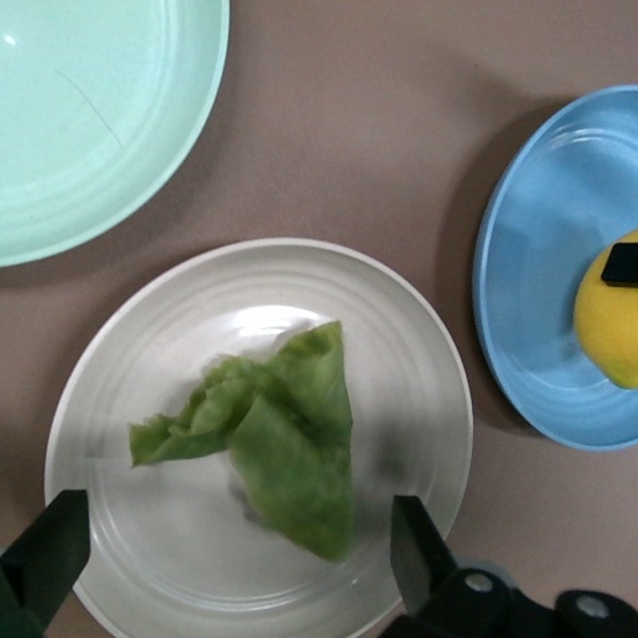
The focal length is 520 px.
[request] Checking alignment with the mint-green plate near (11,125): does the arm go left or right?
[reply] Left
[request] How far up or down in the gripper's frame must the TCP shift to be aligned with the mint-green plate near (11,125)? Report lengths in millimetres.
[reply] 135 millimetres up
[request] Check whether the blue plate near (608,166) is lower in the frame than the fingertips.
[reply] No
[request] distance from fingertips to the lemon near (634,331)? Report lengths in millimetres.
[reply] About 193 millimetres
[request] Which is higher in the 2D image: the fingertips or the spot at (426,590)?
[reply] The fingertips
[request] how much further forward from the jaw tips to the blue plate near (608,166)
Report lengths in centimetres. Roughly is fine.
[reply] About 13 centimetres
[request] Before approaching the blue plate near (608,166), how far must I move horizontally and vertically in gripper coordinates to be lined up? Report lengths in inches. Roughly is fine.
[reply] 8 inches right, then 5 inches up
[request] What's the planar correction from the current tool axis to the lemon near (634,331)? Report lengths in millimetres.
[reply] 172 millimetres right, then 53 millimetres up
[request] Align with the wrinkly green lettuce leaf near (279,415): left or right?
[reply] Right
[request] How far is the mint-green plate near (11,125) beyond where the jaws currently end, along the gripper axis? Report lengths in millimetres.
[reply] About 41 millimetres
